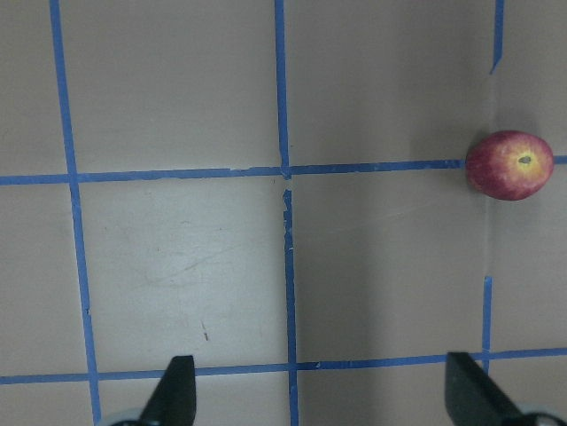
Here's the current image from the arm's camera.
[request] Please state the horizontal and vertical adjustment that aligns the gripper's axis with the red apple. A rough figure will do.
[reply] Move 0.21 metres right and 0.08 metres up to align with the red apple.
[request] What advance is still needed to bring the fingertips level with the red apple? A rough figure will do.
[reply] It's 0.27 metres.
